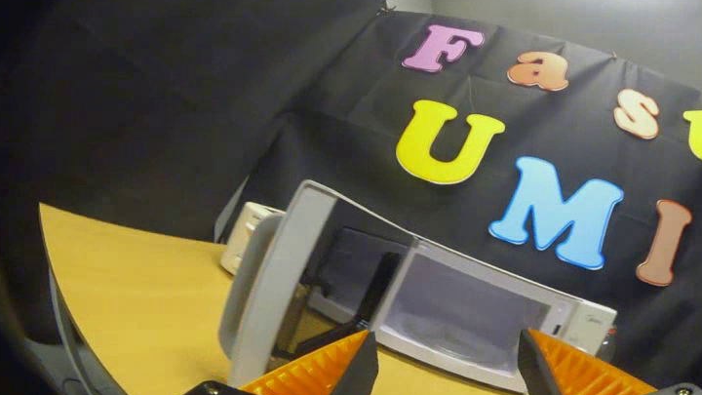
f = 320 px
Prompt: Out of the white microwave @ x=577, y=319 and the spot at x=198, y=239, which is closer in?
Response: The white microwave @ x=577, y=319

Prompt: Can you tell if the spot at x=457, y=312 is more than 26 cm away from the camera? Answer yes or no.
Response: Yes

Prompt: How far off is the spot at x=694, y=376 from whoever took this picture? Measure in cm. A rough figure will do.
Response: 36 cm

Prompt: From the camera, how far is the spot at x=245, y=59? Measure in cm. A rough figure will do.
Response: 94 cm

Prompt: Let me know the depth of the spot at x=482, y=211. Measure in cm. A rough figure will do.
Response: 82 cm

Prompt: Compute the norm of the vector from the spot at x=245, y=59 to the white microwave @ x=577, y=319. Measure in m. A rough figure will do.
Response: 1.18 m

